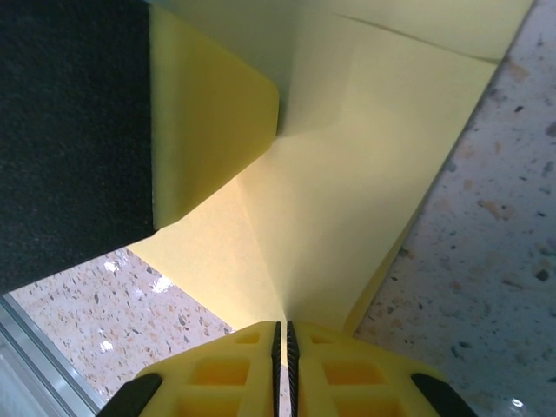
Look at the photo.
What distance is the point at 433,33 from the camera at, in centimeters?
It's about 6.5 centimeters away.

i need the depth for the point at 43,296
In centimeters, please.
19.3 centimeters from the camera.

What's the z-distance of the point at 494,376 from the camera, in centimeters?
About 7.3 centimeters.

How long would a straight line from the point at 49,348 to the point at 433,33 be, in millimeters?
My estimate is 251 millimeters.

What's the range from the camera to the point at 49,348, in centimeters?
It's roughly 20.6 centimeters from the lens.

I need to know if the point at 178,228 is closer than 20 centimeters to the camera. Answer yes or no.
Yes

